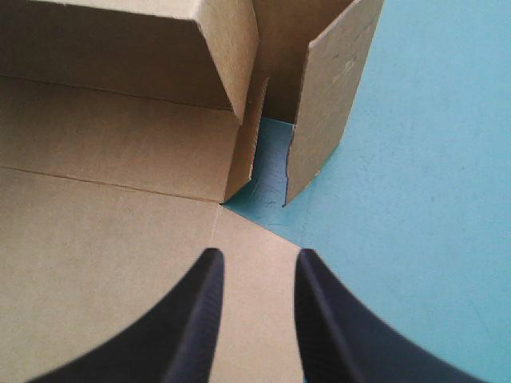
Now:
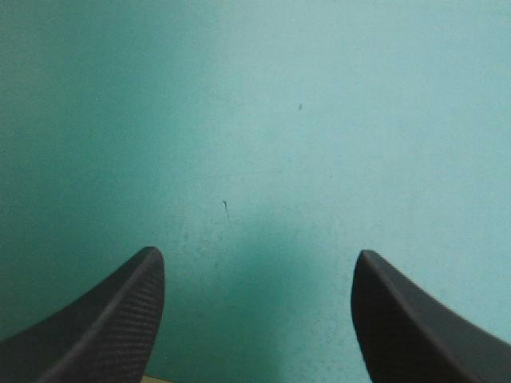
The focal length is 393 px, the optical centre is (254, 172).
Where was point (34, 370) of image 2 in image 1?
on the gripper
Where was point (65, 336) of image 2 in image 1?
on the gripper
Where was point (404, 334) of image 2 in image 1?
on the gripper
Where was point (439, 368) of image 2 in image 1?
on the gripper
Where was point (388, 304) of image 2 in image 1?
on the gripper
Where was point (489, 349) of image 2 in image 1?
on the gripper
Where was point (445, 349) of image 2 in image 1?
on the gripper
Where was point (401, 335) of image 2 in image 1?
on the gripper
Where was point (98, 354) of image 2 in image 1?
on the gripper
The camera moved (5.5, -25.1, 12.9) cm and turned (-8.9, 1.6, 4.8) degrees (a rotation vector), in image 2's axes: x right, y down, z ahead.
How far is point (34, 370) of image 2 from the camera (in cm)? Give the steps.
Match in image 1: it moves with the camera, so can't triangulate
Estimated depth ≈ 6.0 cm
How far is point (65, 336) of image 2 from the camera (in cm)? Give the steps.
Match in image 1: it moves with the camera, so can't triangulate
Estimated depth ≈ 7.2 cm
